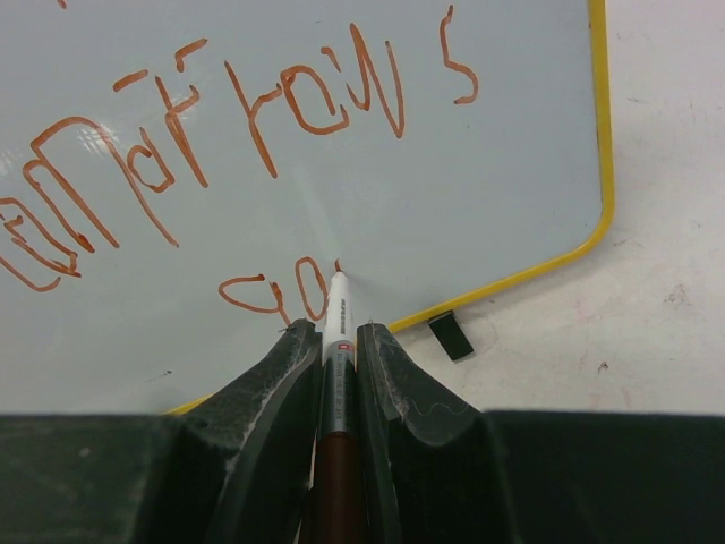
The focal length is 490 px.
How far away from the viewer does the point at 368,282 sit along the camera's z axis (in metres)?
0.249

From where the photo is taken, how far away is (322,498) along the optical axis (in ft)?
0.279

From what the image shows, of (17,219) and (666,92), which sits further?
(666,92)

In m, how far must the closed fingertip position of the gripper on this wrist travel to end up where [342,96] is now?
0.098

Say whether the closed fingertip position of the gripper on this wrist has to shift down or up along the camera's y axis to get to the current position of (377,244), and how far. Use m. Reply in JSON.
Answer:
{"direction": "up", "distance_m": 0.031}

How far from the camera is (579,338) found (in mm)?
258

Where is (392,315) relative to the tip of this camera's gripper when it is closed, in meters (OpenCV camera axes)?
(0.023, 0.005, 0.111)

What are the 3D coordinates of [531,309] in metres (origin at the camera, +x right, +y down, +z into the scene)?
(0.092, 0.021, 0.270)

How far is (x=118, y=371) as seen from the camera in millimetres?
244

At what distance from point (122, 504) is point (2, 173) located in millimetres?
205

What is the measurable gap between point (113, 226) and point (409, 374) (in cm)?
16.2

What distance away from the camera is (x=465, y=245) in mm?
245

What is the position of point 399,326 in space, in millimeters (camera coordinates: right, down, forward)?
(20, 29, 264)

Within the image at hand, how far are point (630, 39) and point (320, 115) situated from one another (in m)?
0.273

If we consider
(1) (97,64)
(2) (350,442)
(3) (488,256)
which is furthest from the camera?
(3) (488,256)

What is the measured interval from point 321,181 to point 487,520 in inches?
7.49

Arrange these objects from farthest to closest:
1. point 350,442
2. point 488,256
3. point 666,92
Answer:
point 666,92 → point 488,256 → point 350,442

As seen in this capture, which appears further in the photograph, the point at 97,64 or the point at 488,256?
the point at 488,256

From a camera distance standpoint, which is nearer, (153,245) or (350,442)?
(350,442)

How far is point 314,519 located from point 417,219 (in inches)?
6.53

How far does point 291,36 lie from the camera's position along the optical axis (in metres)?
0.178

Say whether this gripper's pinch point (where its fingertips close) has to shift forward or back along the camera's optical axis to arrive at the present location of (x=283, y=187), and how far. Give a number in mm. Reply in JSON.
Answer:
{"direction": "forward", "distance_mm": 62}

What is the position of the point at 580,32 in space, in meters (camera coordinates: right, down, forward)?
(0.087, -0.096, 0.197)

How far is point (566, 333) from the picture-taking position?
26.0cm

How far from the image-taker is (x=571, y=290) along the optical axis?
10.64 inches

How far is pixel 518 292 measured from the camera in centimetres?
27.6

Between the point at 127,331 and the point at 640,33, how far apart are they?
0.382 metres
